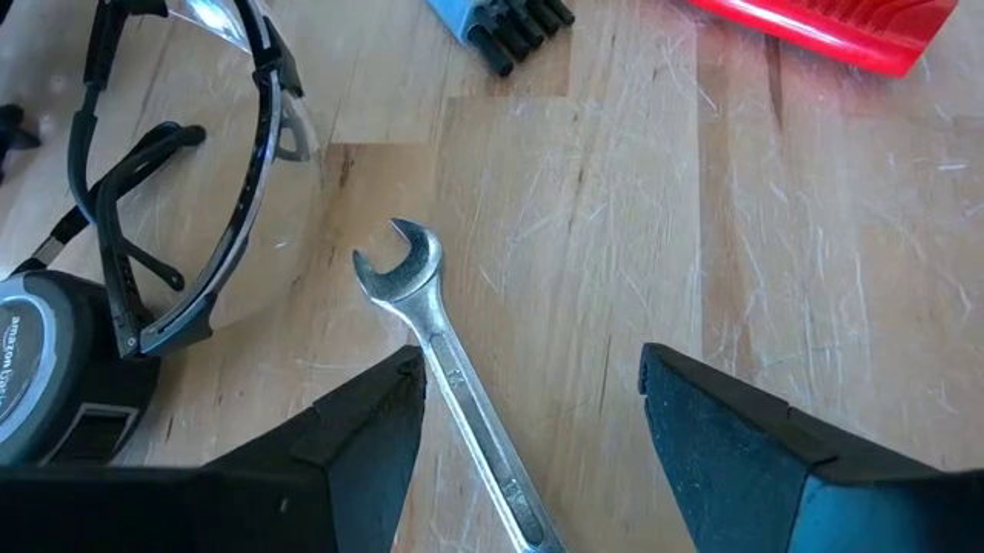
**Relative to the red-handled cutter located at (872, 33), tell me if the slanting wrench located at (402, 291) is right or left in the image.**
Left.

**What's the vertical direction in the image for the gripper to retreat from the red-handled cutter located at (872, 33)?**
Down.

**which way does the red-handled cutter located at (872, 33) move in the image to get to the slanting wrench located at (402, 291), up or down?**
Down.

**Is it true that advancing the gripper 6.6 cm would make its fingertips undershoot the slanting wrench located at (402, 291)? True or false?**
False.

